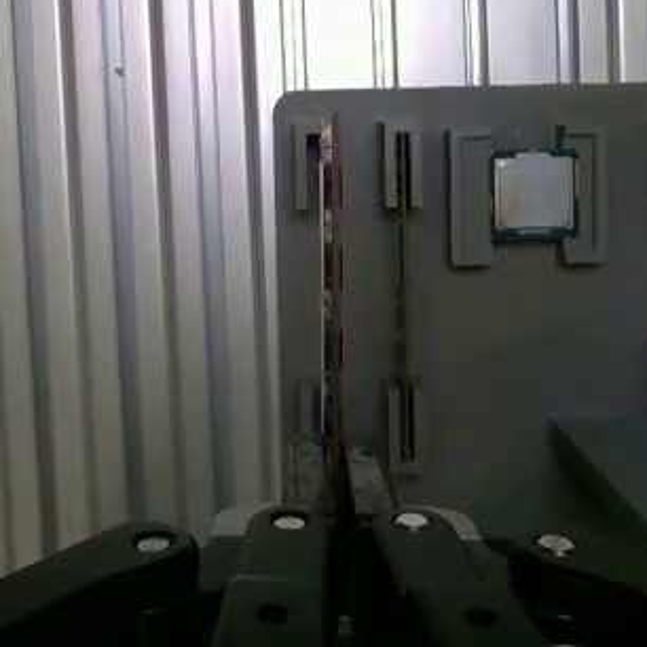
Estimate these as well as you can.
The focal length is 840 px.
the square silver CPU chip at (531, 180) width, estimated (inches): 1.3
